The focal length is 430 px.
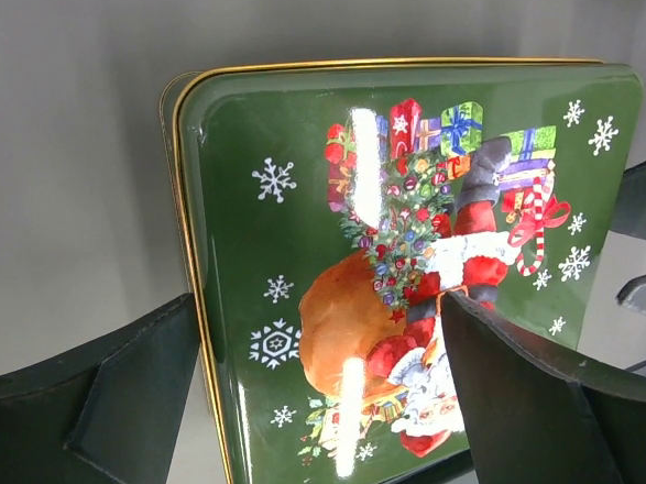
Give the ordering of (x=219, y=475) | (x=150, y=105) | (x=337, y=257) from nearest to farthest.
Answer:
(x=337, y=257), (x=150, y=105), (x=219, y=475)

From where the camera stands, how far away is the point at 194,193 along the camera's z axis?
0.112 metres

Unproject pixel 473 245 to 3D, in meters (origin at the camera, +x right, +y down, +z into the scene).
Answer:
(0.053, 0.001, 0.152)

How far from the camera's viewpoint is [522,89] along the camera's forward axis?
13.9 cm

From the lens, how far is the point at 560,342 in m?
0.193

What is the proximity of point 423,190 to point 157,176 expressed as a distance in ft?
0.324

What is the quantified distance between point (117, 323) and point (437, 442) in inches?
5.70

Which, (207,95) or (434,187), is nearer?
(207,95)

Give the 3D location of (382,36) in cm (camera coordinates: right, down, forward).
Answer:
(2.5, -8.7, 18.3)

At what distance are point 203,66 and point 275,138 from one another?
0.214 ft

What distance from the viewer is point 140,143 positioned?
15.7 centimetres

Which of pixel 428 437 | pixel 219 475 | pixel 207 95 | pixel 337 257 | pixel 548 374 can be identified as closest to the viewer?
pixel 548 374

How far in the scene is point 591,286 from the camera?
0.187 meters

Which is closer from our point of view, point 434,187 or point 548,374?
point 548,374

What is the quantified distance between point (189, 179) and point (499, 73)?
10.0 centimetres

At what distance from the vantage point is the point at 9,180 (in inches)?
5.65

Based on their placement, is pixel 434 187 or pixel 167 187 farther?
pixel 167 187

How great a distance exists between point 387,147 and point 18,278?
14.0cm

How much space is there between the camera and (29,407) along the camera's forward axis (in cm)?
6.2

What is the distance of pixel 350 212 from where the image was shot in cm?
12.9

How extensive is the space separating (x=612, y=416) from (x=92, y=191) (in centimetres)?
16.3

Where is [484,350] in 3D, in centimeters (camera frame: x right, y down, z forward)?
(4.1, 2.8, 10.9)

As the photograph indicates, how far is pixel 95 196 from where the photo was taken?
156mm
